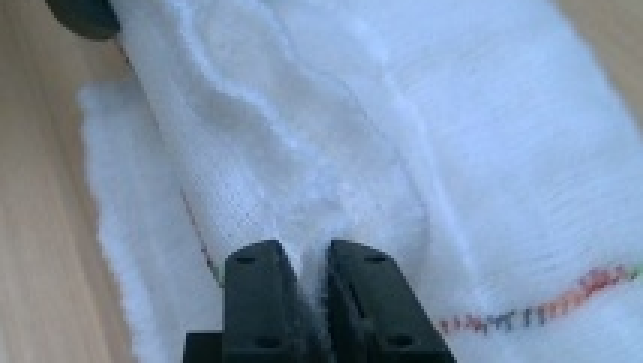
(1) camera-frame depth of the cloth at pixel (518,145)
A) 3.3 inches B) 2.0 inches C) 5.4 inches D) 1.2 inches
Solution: C)
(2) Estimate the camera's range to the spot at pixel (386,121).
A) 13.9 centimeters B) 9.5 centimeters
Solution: A)
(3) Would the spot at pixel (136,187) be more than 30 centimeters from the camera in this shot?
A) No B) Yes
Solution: A)
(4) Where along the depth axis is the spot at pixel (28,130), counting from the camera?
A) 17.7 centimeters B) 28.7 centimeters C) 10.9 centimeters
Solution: A)
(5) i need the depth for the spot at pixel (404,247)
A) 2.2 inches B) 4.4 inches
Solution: B)
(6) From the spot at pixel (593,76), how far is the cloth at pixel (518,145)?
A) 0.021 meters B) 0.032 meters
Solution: B)
